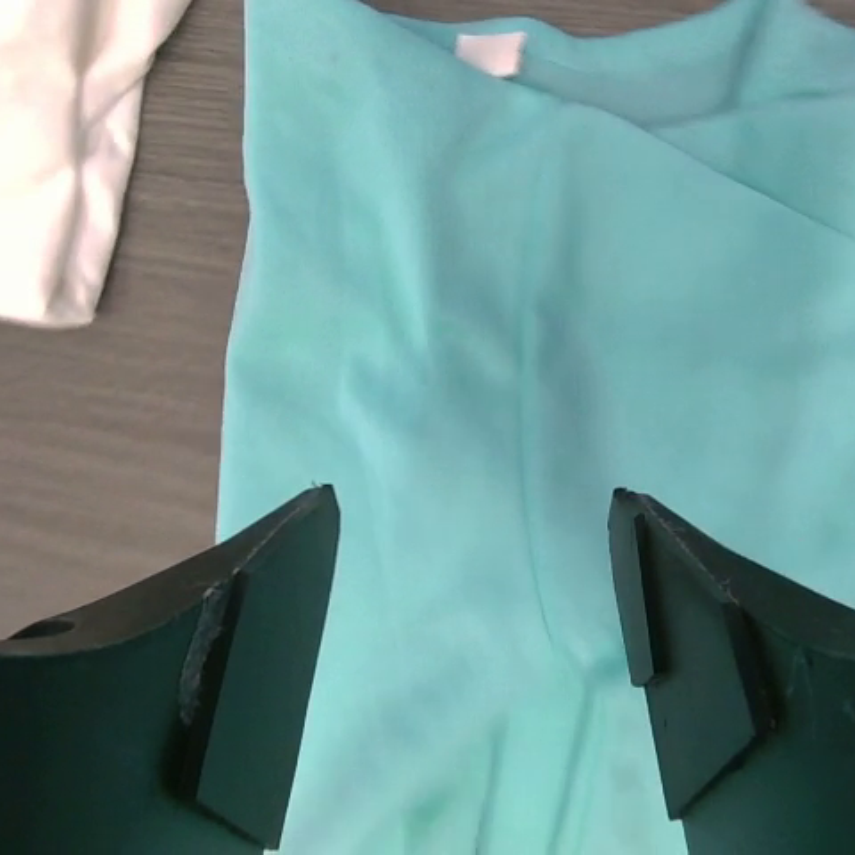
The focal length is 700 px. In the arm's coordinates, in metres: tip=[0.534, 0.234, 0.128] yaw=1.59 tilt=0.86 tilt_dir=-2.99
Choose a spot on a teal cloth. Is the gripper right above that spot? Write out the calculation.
Teal cloth: pixel (659, 262)
Spot straight below the gripper: (519, 474)
Gap right in the picture ≈ 0.047 m
Gap up in the picture ≈ 0.072 m
Picture right, in the arm's axes = (cos(yaw), sin(yaw)) = (cos(1.59), sin(1.59)) = (-0.019, 1.000)
Picture up, in the arm's axes = (-sin(yaw), cos(yaw)) = (-1.000, -0.019)
Move = gap right · picture right + gap up · picture up = 0.047 · (-0.019, 1.000) + 0.072 · (-1.000, -0.019) = (-0.073, 0.046) m
Target = tip + move = (0.534, 0.234) + (-0.073, 0.046) = (0.461, 0.280) m
Distance to move = √((-0.073)² + 0.046²) = 0.086 m
Lined up (within 0.02 m)? 0.086 ≥ 0.02, so no
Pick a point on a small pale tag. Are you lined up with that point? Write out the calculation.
Small pale tag: pixel (497, 52)
Spot straight below the gripper: (519, 474)
Gap right in the picture ≈ -0.007 m
Gap up in the picture ≈ 0.143 m
Picture right, in the arm's axes = (cos(yaw), sin(yaw)) = (cos(1.59), sin(1.59)) = (-0.019, 1.000)
Picture up, in the arm's axes = (-sin(yaw), cos(yaw)) = (-1.000, -0.019)
Move = gap right · picture right + gap up · picture up = -0.007 · (-0.019, 1.000) + 0.143 · (-1.000, -0.019) = (-0.143, -0.010) m
Target = tip + move = (0.534, 0.234) + (-0.143, -0.010) = (0.391, 0.224) m
Distance to move = √((-0.143)² + (-0.010)²) = 0.143 m
Lined up (within 0.02 m)? 0.143 ≥ 0.02, so no
